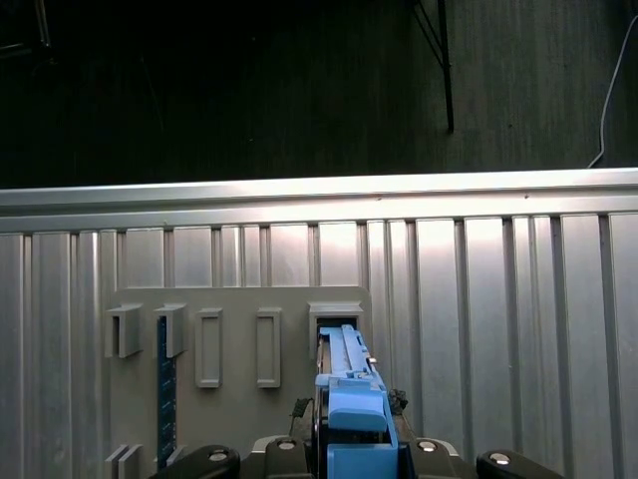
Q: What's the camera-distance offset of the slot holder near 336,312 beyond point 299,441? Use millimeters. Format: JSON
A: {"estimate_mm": 168}
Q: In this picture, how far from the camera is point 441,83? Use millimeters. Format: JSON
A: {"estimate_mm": 1141}
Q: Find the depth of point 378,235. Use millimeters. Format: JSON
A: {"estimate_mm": 321}
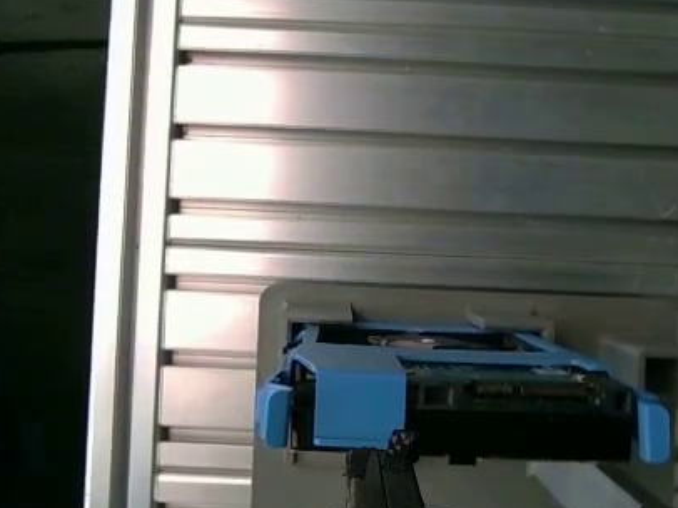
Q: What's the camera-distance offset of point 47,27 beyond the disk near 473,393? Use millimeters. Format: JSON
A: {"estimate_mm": 951}
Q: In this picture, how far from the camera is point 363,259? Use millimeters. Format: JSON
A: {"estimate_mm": 348}
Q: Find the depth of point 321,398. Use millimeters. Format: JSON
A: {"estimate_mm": 191}
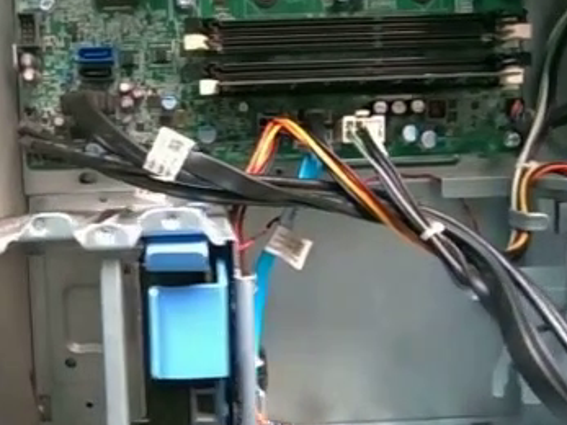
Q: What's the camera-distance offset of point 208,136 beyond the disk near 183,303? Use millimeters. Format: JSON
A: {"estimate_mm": 130}
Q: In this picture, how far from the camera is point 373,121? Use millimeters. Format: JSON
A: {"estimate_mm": 297}
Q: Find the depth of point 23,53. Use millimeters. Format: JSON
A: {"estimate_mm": 290}
